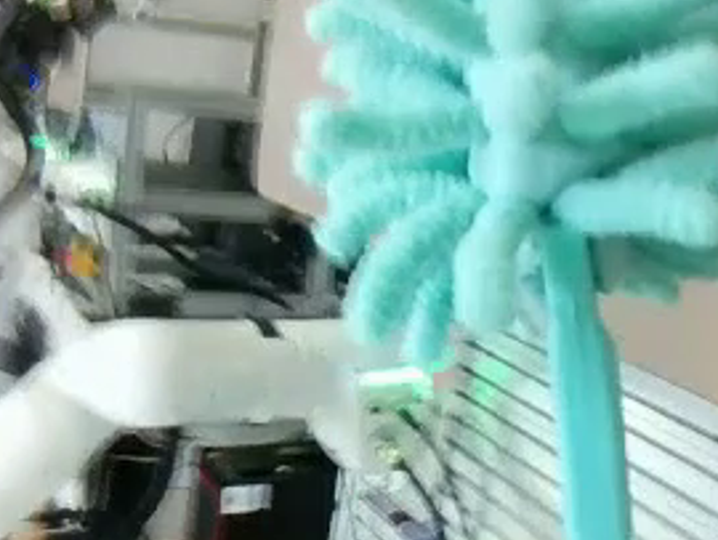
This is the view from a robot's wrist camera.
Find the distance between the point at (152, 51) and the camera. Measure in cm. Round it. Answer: 319 centimeters.
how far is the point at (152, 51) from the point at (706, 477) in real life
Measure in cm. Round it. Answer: 280 centimeters.
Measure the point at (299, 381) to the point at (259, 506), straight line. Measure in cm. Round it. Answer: 129 centimeters.
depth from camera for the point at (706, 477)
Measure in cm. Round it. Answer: 73 centimeters.
